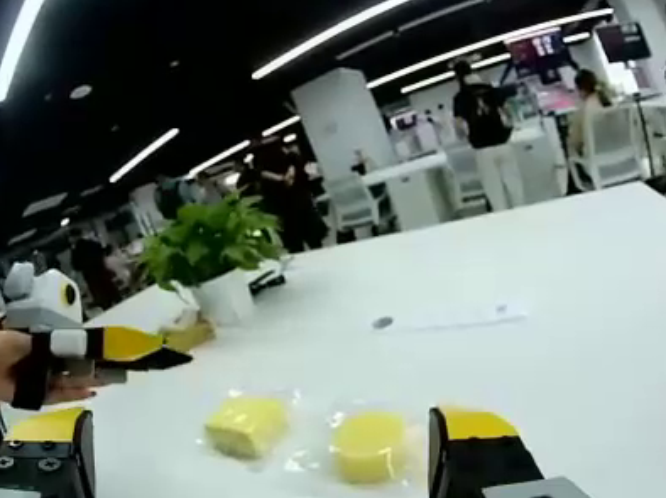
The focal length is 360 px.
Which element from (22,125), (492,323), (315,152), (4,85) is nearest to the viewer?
(492,323)

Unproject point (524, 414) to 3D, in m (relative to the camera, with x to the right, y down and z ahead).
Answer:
(0.207, 0.164, 0.303)

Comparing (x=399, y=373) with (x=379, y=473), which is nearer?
(x=379, y=473)

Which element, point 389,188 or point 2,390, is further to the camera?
point 389,188

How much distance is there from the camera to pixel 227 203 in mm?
865

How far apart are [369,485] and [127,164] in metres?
5.594

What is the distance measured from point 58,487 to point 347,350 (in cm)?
53.6

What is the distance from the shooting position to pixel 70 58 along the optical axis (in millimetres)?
2041

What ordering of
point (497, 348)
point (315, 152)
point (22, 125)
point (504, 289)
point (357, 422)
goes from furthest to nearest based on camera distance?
point (315, 152), point (22, 125), point (504, 289), point (497, 348), point (357, 422)

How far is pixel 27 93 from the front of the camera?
207.7cm

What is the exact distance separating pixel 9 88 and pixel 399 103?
584.8 centimetres

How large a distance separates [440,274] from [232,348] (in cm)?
46.9

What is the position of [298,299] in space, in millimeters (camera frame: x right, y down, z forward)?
(-86, 127, 892)

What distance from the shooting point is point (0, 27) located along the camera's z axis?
1174mm

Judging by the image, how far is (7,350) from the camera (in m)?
0.209

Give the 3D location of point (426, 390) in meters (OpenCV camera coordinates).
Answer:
(0.122, 0.171, 0.407)

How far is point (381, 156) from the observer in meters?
5.834

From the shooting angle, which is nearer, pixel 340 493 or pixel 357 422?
pixel 340 493

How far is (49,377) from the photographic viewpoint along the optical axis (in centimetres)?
23.5

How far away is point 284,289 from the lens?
101.6cm

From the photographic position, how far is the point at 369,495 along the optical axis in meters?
0.277

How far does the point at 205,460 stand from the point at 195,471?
0.92 inches

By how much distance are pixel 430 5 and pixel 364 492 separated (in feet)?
18.001
